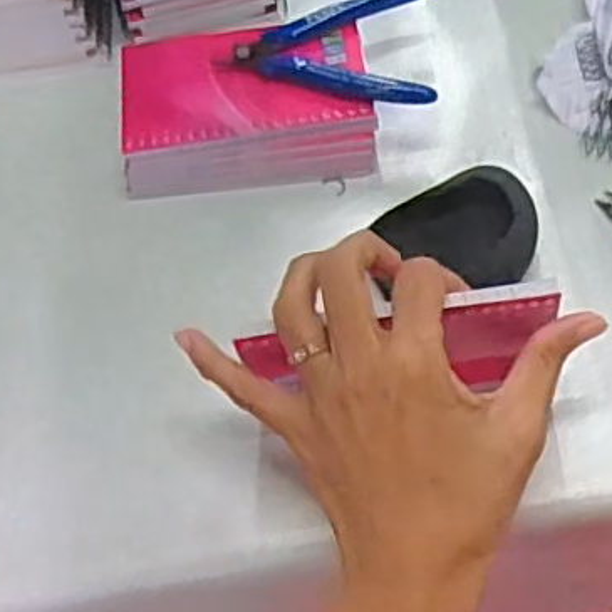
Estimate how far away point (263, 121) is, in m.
0.511
